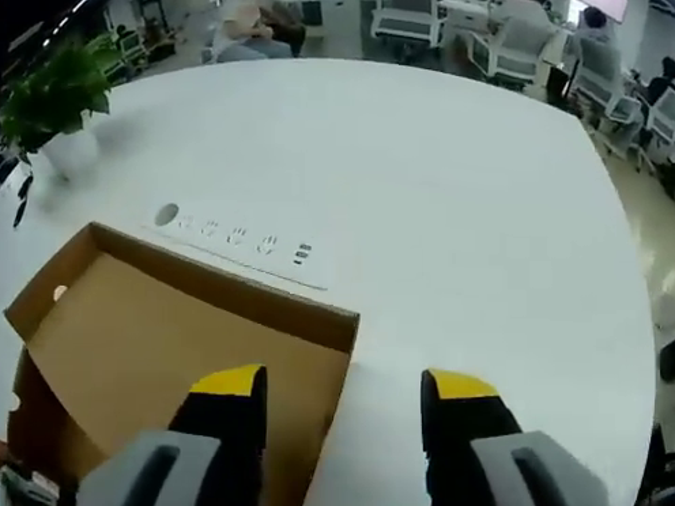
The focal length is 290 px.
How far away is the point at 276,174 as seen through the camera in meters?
0.372

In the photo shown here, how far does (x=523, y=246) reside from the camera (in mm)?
286

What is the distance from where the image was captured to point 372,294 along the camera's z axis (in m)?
0.270

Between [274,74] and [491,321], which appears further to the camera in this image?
[274,74]

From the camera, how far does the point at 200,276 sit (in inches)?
8.10

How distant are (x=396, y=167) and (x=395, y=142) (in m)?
0.062

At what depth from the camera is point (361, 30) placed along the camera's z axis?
209.6 cm

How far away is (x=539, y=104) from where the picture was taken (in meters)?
0.495

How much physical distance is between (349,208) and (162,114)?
0.569 meters

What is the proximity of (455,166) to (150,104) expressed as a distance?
0.812 m

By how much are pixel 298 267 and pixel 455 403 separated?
0.747 ft

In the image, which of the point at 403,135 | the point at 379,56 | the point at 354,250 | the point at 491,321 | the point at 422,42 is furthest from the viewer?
the point at 379,56

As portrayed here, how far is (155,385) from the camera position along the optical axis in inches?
6.88

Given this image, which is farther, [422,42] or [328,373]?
[422,42]

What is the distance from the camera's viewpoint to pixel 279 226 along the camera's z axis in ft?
1.056

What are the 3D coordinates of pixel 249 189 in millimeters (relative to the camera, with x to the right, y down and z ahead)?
(-116, -84, 360)

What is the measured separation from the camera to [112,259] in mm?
249

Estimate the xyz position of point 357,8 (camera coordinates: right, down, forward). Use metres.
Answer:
(0.205, -2.233, 1.913)

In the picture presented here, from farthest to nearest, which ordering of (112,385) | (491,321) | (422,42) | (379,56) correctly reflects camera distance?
(379,56), (422,42), (491,321), (112,385)

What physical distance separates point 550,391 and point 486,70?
2.188 m

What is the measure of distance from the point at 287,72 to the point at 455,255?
594 millimetres

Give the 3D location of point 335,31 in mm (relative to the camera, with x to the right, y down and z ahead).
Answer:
(0, -2159, 2193)

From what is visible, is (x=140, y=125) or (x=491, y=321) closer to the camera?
(x=491, y=321)
